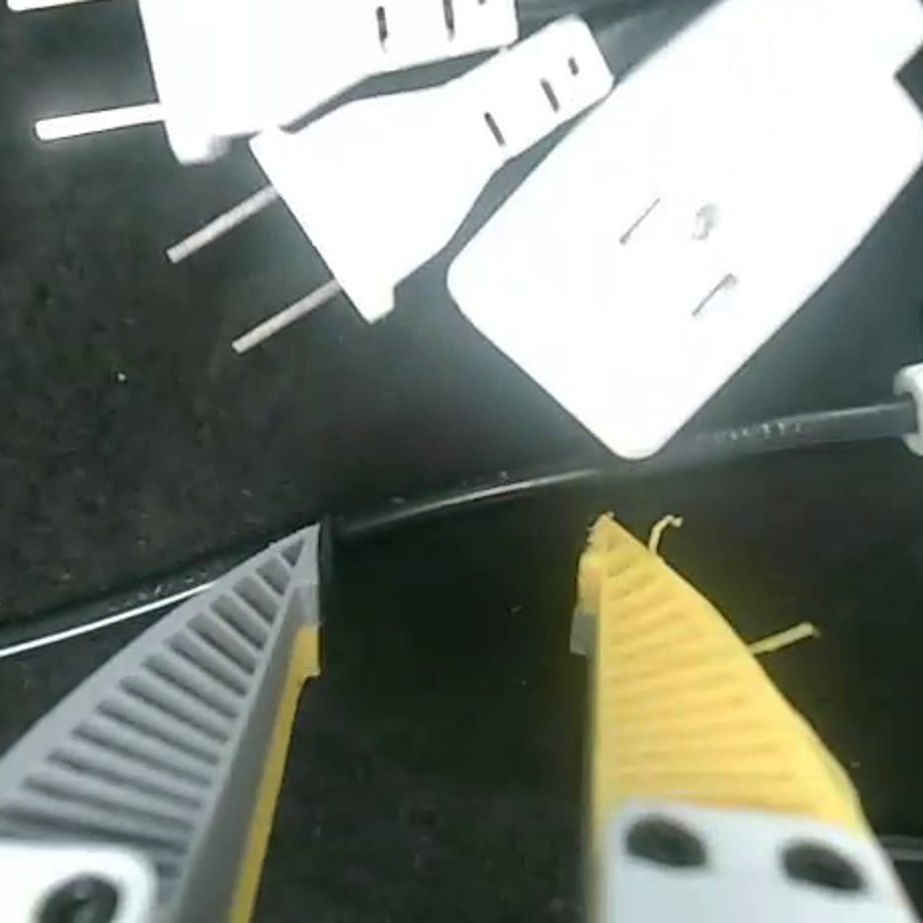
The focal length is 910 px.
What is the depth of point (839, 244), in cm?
10.3
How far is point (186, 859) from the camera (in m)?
0.075
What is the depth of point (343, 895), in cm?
14.5
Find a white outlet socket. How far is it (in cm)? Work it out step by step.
Position in the image: (684, 220)
Edges: (620, 85), (821, 283)
Size in the image = √((821 − 620)² + (283 − 85)²) = 282 px
Actual size ≈ 3.2 cm
Depth = focal length × actual size / size in the image = 910 × 3.2 / 282 = 10.3 cm
